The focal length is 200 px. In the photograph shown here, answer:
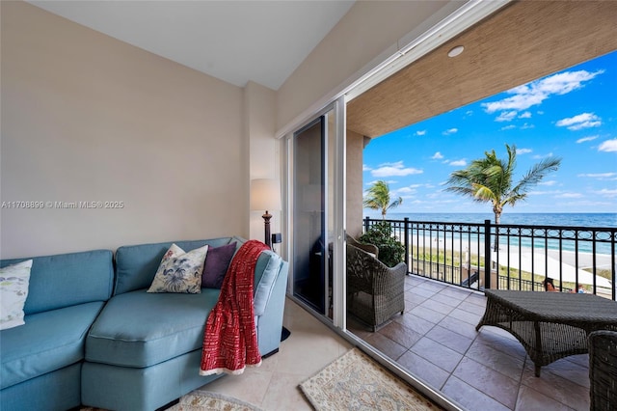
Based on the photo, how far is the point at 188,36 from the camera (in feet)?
6.34

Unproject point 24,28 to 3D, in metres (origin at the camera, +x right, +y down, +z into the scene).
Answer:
(-2.28, -1.42, 1.57)

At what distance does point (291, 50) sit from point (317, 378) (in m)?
2.93

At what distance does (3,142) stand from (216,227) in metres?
1.70

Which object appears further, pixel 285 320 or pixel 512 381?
pixel 285 320

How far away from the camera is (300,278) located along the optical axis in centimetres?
249

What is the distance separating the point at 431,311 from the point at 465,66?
2555mm

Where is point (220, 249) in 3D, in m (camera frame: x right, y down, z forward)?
(-0.86, 0.43, 1.91)

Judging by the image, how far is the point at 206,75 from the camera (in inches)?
95.3

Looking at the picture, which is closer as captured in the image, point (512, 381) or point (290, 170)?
point (512, 381)

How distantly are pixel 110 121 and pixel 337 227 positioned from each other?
2397 mm

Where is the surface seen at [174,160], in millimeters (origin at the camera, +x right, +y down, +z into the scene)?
(-1506, -502, 2193)

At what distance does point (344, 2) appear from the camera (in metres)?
1.60

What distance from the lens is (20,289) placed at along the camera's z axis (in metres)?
1.26

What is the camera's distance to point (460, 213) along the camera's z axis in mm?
5691

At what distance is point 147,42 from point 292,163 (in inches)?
74.6

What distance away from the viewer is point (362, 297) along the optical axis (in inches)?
79.4

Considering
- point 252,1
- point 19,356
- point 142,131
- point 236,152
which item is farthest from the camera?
point 236,152

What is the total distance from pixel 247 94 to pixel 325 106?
1.26 m

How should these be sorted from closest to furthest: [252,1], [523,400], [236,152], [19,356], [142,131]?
[19,356] → [523,400] → [252,1] → [142,131] → [236,152]

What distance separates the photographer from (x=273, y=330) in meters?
1.52

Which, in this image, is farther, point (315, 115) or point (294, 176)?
point (294, 176)

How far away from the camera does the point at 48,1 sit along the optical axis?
158 cm
